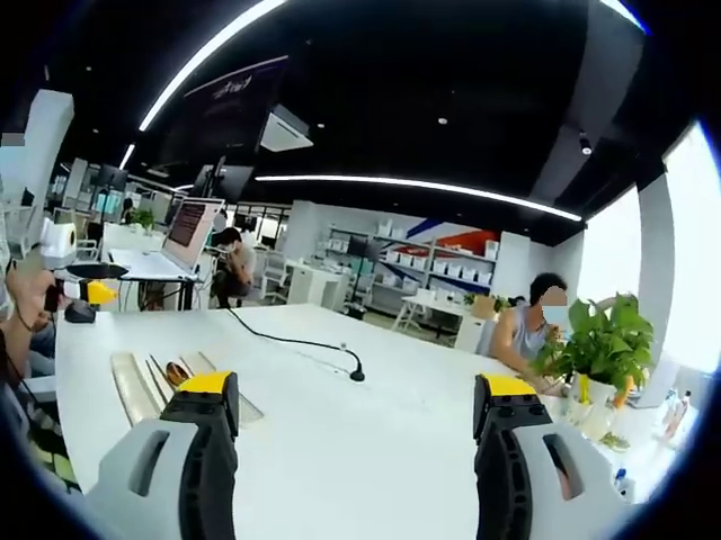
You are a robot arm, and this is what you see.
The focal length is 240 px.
- Camera-to-point x=336, y=285 range?
[a] 209 cm
[b] 398 cm
- b
- Give the depth of point x=354, y=439 relative to the camera.
[a] 13 cm
[b] 30 cm
[c] 9 cm
[d] 20 cm
- b
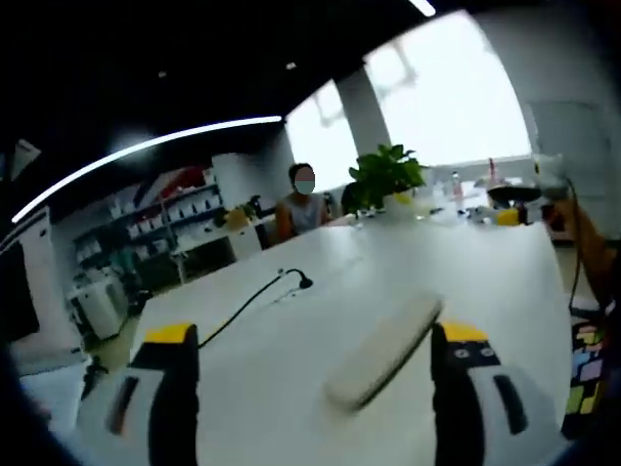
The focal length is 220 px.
- Camera-to-white table located at x=290, y=399 range?
[a] 11 cm
[b] 21 cm
- b
- Give the depth of the seated person located at x=302, y=208 relative to the camera.
[a] 269 cm
[b] 70 cm
[c] 110 cm
[d] 172 cm
- d
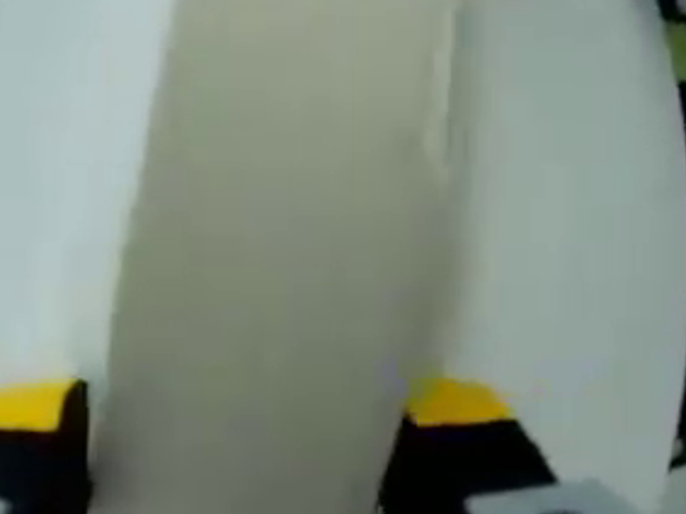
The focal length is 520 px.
- Camera-to-point x=98, y=20 range?
[a] 26 cm
[b] 6 cm
[c] 12 cm
[d] 54 cm
- c
- Give the depth of point x=330, y=483 relative to the camera.
[a] 9 cm
[b] 5 cm
- a
